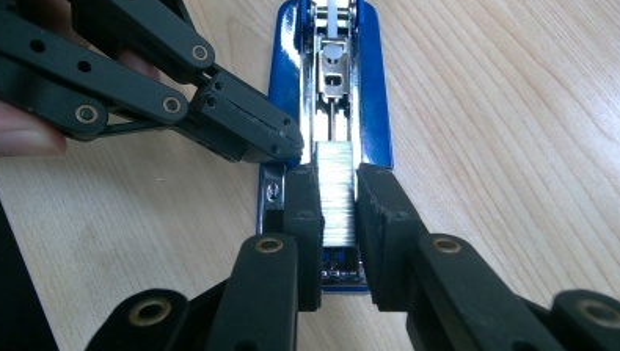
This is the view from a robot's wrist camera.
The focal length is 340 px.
- the open metal channel at (333, 88) camera range: 12.7 centimeters
- estimated 3D distance, the open metal channel at (333, 88) to the spot at (564, 83): 12.6 centimeters
- the spot at (612, 257) camera depth: 14.9 centimeters
- farther from lens, the spot at (390, 5) or the spot at (377, 80): the spot at (390, 5)
- proximity winner the spot at (390, 347) vs the spot at (564, 83): the spot at (390, 347)
